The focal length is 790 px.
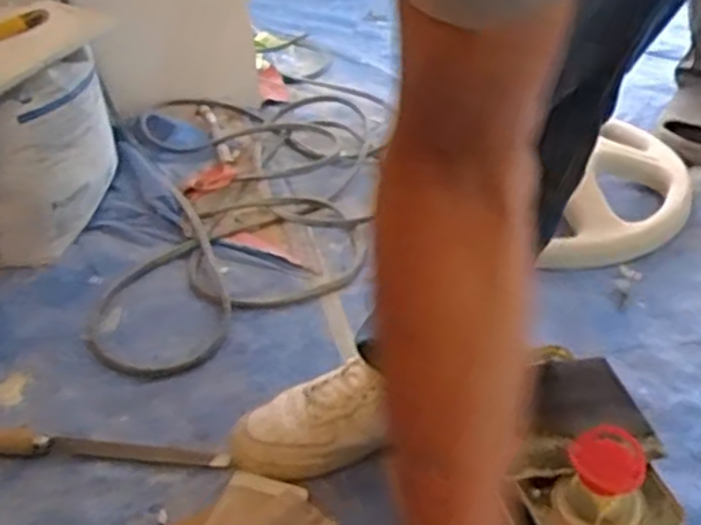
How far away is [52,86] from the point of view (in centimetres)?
109.4

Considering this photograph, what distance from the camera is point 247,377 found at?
3.079 ft

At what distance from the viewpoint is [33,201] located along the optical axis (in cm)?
109.7

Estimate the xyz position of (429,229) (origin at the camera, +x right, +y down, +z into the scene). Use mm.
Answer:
(33, -14, 335)

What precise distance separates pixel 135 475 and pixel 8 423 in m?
0.181

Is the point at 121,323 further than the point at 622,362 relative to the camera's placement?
Yes

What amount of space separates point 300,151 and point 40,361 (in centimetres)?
59.0

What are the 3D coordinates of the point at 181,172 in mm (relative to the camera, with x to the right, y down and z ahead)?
(-298, -160, 1382)

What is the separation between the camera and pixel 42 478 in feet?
2.791

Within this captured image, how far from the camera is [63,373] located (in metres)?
0.981

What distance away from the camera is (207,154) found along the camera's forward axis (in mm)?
1425

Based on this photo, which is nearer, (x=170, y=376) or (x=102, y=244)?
(x=170, y=376)

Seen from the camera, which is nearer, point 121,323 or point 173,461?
point 173,461

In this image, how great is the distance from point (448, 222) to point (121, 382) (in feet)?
2.345

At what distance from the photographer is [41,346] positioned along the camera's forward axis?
1.020 meters

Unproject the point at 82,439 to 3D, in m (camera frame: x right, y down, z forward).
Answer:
(-0.301, 0.198, 0.886)

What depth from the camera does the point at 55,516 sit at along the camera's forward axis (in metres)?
0.813

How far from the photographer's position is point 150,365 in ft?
3.232

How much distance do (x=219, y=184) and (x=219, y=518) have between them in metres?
0.641

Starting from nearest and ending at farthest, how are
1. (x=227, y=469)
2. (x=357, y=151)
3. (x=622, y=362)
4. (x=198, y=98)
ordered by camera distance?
(x=227, y=469)
(x=622, y=362)
(x=357, y=151)
(x=198, y=98)

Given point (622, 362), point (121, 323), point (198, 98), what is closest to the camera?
point (622, 362)

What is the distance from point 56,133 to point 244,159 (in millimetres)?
349

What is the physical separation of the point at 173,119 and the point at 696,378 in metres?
0.981
